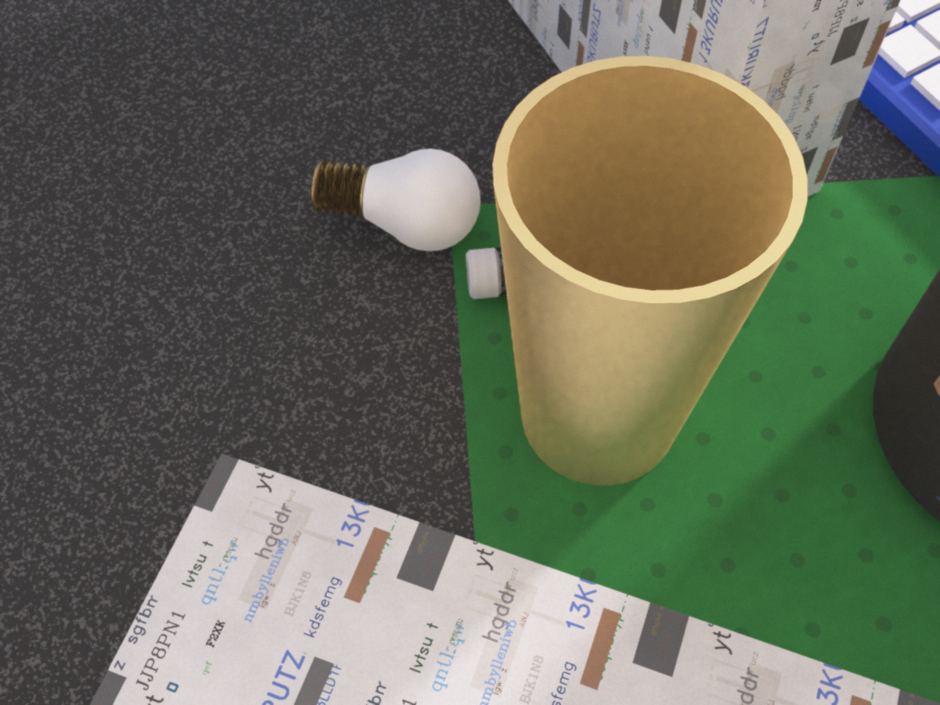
Q1. Let me check the distance from the bulb near x=404, y=197 to point x=898, y=82.
A1. about 177 mm

Q2. Report the depth value at point x=638, y=614.
A2. about 306 mm

Q3. Check whether the distance from the camera to point x=898, y=82 exceeds 300 mm.
A3. yes

